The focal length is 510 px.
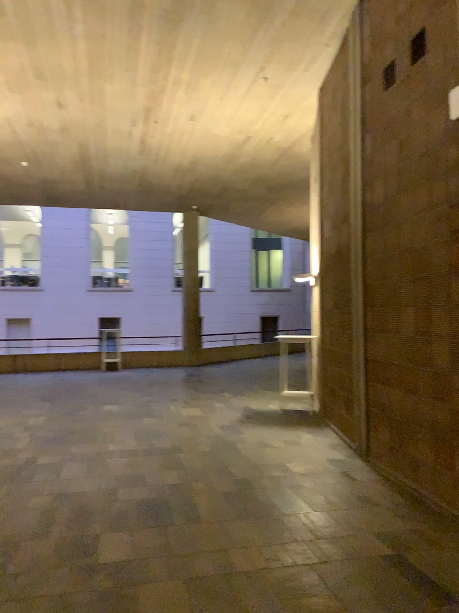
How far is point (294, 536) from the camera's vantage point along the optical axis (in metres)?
3.38

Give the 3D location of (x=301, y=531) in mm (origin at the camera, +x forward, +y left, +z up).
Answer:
(3455, -494, -1571)

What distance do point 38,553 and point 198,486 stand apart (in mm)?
1504

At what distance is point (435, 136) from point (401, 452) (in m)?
2.60

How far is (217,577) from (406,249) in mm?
2911

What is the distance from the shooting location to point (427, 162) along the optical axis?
4.09 meters

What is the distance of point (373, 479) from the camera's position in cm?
453

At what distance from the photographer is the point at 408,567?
2975mm

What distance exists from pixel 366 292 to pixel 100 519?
303 cm

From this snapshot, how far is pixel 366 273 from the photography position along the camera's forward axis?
191 inches

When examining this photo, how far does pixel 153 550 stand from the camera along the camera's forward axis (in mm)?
3197

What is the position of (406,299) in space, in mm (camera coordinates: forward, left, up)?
(4297, -1502, 4)

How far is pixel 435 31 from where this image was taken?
12.9ft

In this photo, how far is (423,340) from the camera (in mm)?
4105

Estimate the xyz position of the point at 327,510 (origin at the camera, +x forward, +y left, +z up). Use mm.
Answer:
(3830, -745, -1580)

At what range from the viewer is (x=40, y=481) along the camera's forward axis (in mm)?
4492
